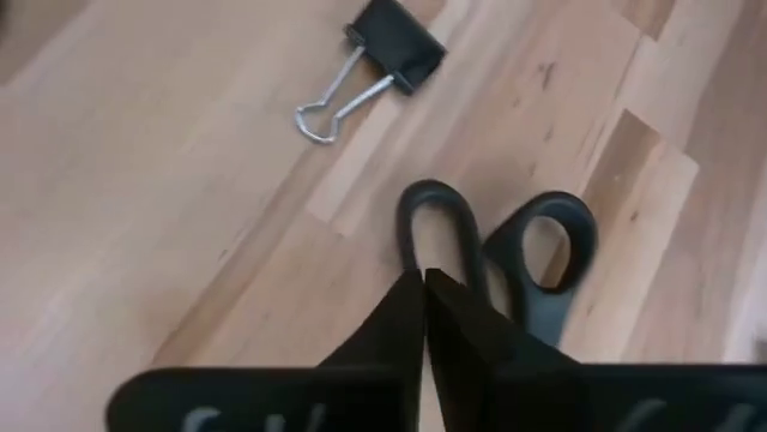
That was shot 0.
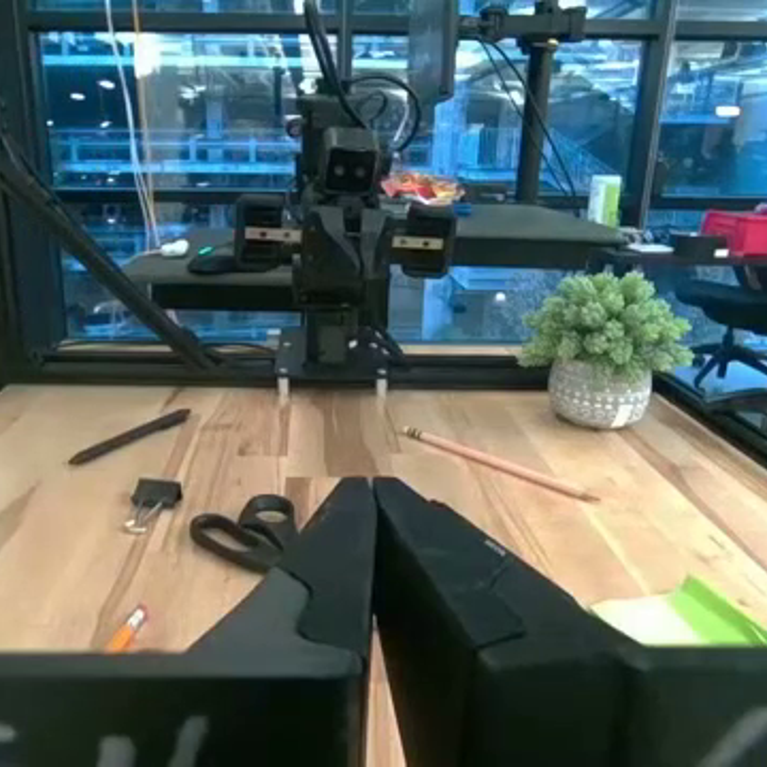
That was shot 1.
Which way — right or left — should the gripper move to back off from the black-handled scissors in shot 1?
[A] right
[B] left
[A] right
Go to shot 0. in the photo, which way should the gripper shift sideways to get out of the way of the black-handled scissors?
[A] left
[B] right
[A] left
